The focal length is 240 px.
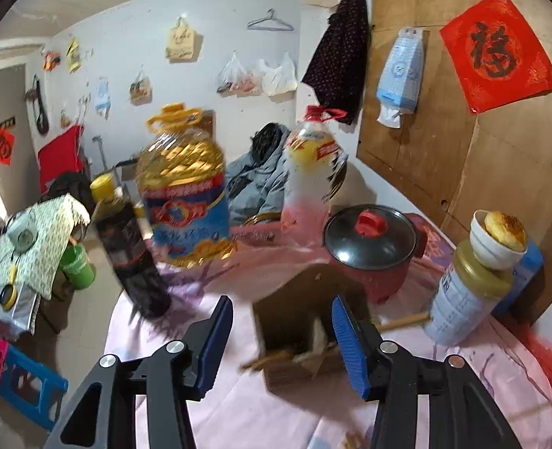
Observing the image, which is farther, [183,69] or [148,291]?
[183,69]

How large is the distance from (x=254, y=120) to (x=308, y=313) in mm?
2282

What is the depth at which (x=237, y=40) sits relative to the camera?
67.31 inches

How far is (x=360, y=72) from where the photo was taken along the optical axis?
917 millimetres

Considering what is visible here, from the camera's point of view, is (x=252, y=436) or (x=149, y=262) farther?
(x=149, y=262)

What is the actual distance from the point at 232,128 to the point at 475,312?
2.37 m

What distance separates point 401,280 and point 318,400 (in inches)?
10.18

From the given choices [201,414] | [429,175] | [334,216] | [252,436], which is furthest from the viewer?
[429,175]

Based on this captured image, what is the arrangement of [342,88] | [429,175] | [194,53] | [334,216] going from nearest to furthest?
[334,216] → [429,175] → [342,88] → [194,53]

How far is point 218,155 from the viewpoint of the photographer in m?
0.39

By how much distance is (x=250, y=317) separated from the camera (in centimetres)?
40.0

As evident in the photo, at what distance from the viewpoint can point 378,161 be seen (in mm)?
998

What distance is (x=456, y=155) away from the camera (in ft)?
1.83

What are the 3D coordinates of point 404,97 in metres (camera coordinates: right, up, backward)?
(0.438, 0.448, -0.658)

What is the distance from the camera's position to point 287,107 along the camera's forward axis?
2.21 meters

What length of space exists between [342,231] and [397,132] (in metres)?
0.69

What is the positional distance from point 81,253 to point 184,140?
5.017 feet

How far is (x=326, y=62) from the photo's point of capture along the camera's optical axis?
3.055 ft

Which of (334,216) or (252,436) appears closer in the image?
(252,436)

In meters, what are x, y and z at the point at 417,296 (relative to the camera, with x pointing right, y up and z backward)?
(0.298, -0.147, -0.423)

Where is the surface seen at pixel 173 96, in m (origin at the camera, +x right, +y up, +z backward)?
(-0.970, 1.231, -1.895)

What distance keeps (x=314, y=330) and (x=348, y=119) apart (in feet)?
3.74

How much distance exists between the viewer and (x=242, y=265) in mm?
483
